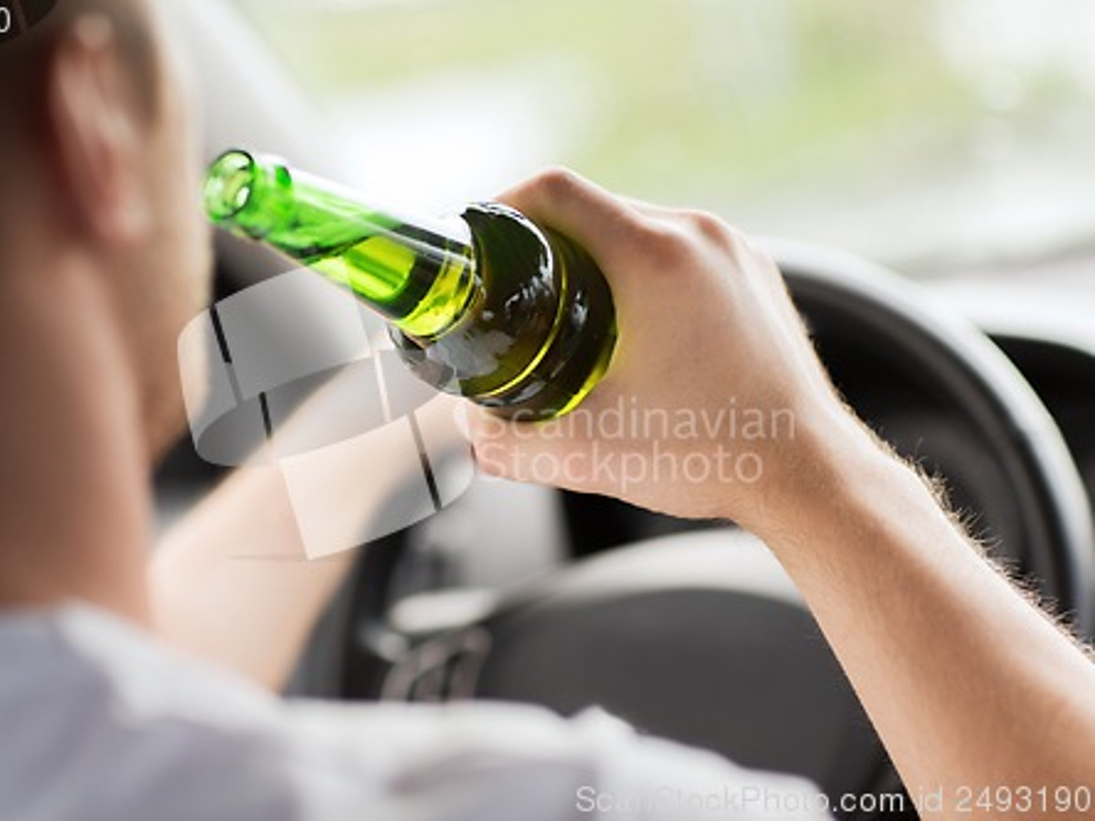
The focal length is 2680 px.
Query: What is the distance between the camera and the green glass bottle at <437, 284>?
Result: 76.0 cm.
